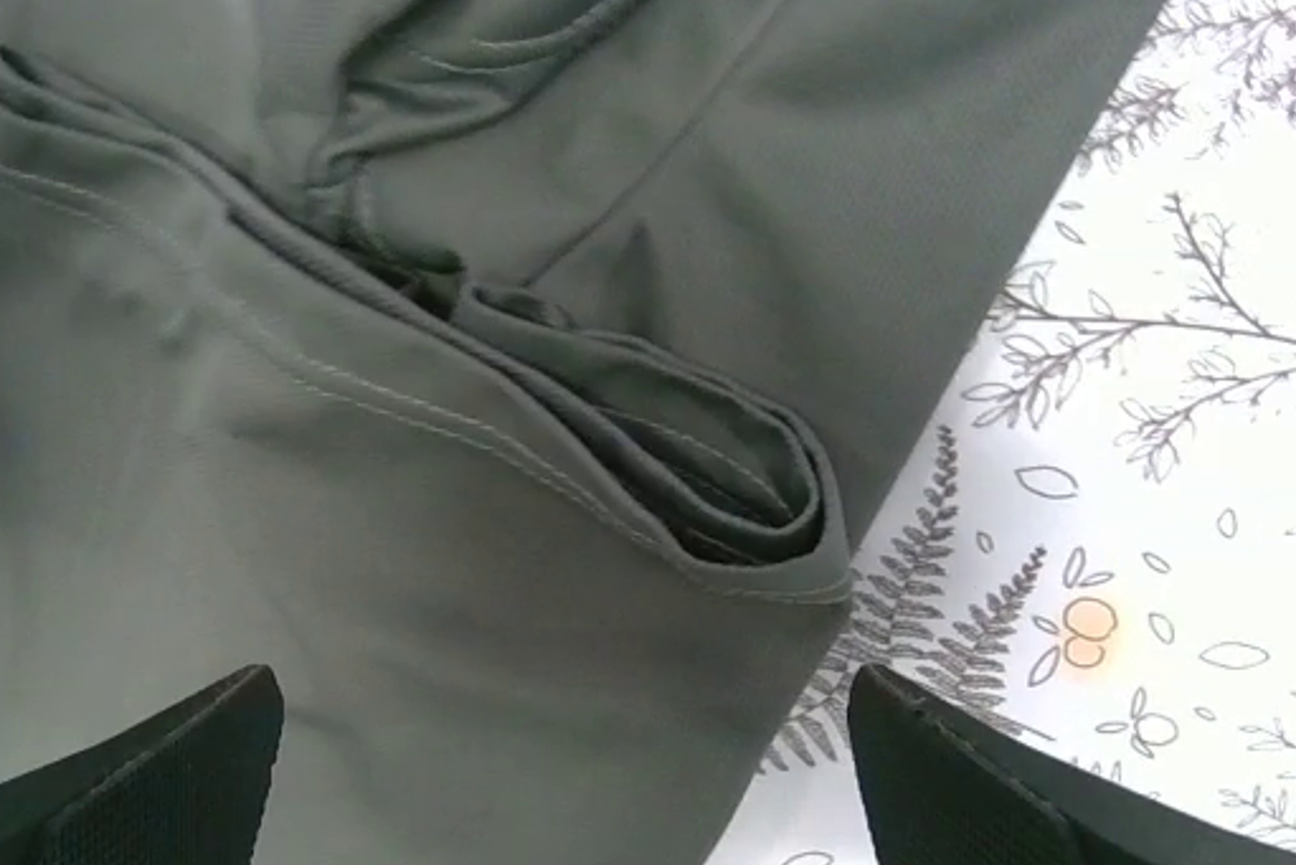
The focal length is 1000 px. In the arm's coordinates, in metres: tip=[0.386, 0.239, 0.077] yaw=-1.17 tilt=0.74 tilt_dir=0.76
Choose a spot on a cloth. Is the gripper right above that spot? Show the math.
Cloth: at (1198, 676)
Going straight down, the gripper lands at: (636, 616)
Error right in the picture ≈ 0.100 m
Error up in the picture ≈ -0.008 m
Picture right, in the arm's axes = (cos(yaw), sin(yaw)) = (cos(-1.17), sin(-1.17)) = (0.390, -0.921)
Picture up, in the arm's axes = (-sin(yaw), cos(yaw)) = (0.921, 0.390)
Move = error right · picture right + error up · picture up = 0.100 · (0.390, -0.921) + (-0.008) · (0.921, 0.390) = (0.032, -0.095) m
Goal = tip + move = (0.386, 0.239) + (0.032, -0.095) = (0.418, 0.144) m
Distance to move = √(0.032² + (-0.095)²) = 0.100 m
Lined up (within 0.02 m)? 0.100 ≥ 0.02, so no
